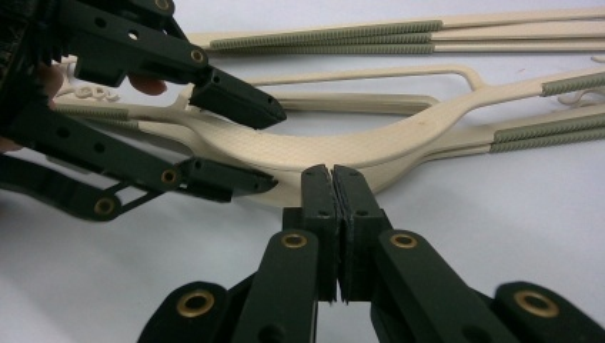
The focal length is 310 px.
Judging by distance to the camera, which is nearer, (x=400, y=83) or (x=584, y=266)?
(x=584, y=266)

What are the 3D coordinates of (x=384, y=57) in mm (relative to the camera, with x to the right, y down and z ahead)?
(54, -74, 203)

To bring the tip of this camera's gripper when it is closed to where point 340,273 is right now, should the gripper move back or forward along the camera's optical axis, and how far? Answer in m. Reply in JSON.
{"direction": "back", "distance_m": 0.034}

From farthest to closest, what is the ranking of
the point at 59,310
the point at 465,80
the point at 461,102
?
the point at 465,80, the point at 59,310, the point at 461,102

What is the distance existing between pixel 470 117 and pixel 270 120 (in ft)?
0.369

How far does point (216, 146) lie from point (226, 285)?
0.220ft

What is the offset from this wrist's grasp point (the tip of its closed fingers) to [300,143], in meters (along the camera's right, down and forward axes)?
(-0.009, -0.017, 0.002)

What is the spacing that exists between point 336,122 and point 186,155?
9.1 cm

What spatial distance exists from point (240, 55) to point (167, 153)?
0.287 ft

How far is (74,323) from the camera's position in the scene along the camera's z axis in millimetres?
147

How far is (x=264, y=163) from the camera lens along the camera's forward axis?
0.116 metres

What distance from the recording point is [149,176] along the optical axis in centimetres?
10.9

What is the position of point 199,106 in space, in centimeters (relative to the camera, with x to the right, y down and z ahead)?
(-4.5, -2.8, 13.7)

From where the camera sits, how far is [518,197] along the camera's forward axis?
0.150 m

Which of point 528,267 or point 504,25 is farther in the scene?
point 504,25

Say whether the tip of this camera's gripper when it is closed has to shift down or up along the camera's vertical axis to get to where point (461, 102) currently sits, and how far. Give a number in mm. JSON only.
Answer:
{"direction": "up", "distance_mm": 34}

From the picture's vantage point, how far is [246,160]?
0.119 m

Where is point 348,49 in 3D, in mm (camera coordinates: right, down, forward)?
(31, -81, 206)

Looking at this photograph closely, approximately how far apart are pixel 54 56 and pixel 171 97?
0.101 metres

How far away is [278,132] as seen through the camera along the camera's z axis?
18.5 cm

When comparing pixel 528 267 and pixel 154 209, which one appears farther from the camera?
pixel 154 209

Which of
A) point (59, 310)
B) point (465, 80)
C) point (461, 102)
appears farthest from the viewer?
point (465, 80)

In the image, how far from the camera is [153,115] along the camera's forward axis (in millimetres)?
156

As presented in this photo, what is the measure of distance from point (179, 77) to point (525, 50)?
0.665 ft

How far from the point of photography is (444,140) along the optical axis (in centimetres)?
16.2

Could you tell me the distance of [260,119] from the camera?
0.498ft

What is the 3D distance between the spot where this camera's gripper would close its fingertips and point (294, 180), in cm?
3.0
